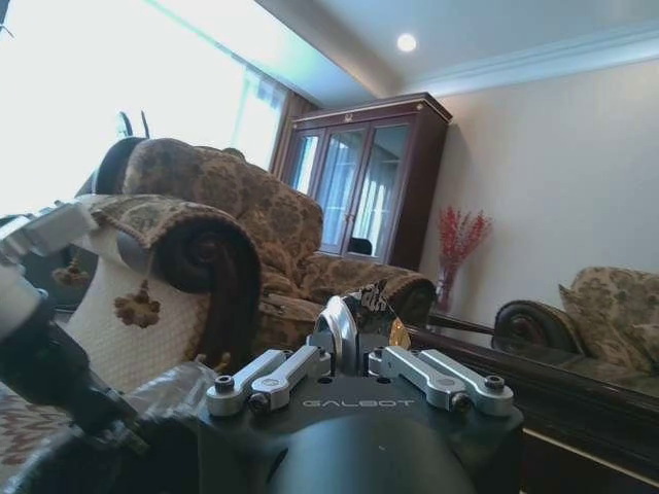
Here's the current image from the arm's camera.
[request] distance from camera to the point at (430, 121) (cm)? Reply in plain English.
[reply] The range from the camera to the point at (430, 121) is 321.5 cm.
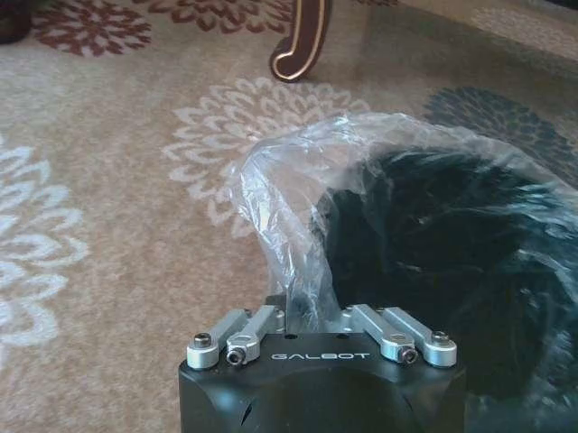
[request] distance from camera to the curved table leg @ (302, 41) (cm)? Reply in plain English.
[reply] The range from the camera to the curved table leg @ (302, 41) is 68.9 cm.
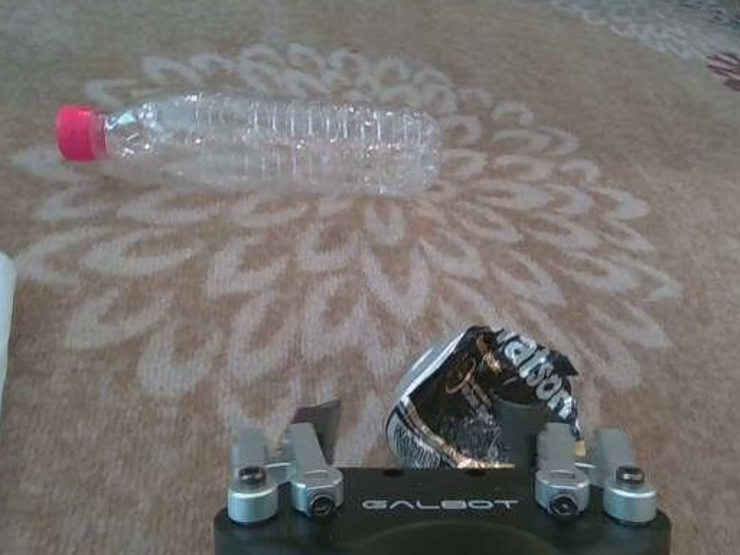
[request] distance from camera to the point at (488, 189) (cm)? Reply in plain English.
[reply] The range from the camera to the point at (488, 189) is 44.6 cm.
